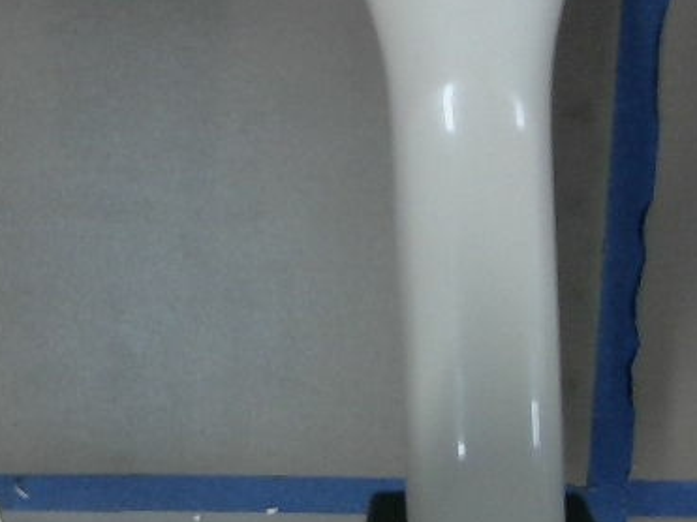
The scene depth at the point at (489, 494) is 12.3 cm.
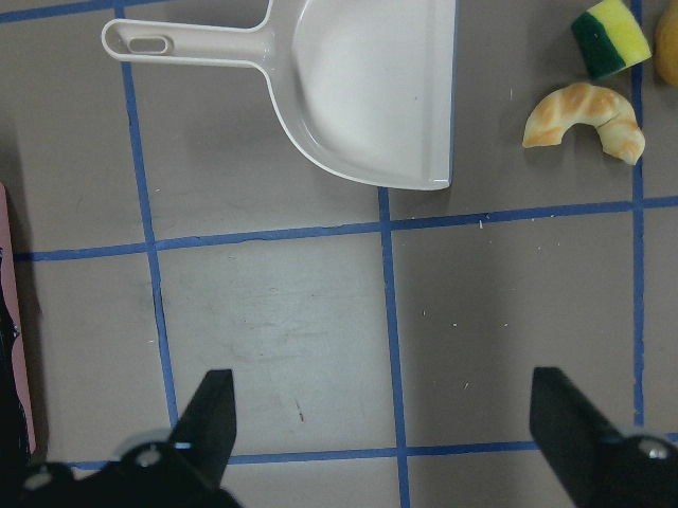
The scene depth at the point at (578, 110) is 43.3 cm.
